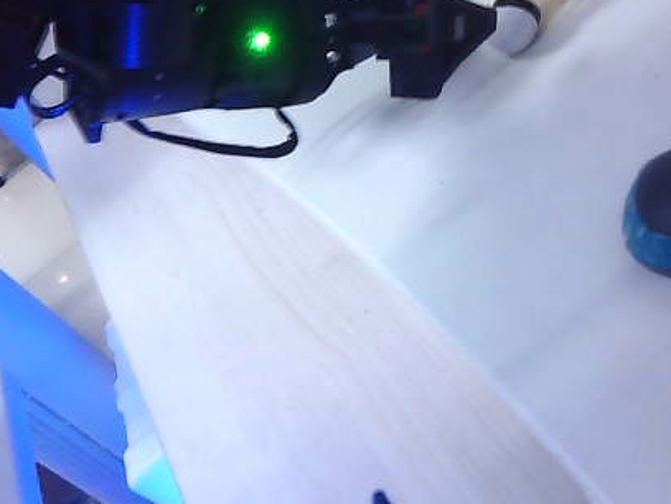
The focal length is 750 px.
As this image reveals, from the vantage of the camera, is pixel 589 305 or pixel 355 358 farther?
pixel 355 358

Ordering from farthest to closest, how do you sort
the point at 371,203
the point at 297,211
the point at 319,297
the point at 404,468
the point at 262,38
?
the point at 297,211 > the point at 319,297 > the point at 371,203 > the point at 404,468 > the point at 262,38

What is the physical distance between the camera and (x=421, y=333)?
39.8cm

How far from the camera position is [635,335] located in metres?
0.28

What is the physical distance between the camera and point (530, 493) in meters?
0.32

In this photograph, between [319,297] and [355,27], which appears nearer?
[355,27]

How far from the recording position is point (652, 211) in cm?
27.6

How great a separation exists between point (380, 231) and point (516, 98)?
10.0 centimetres

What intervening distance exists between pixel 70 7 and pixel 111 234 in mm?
358

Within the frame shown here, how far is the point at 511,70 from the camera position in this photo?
0.40 m

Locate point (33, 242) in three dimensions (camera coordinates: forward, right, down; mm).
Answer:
(2220, -903, -27)

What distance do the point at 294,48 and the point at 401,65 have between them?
1.88 inches

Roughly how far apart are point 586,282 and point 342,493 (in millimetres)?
152

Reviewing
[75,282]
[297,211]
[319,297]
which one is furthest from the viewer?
[75,282]

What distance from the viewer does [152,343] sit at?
19.23 inches

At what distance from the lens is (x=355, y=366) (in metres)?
0.40

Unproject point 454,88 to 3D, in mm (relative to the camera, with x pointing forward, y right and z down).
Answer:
(415, 66, -91)

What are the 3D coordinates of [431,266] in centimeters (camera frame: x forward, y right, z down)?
(34.4, 4.4, 0.6)

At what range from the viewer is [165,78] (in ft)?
0.91

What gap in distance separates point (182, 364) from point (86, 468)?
63.8 cm

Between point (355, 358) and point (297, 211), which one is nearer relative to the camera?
point (355, 358)

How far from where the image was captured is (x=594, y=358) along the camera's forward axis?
0.28 meters

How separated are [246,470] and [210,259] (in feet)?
0.54
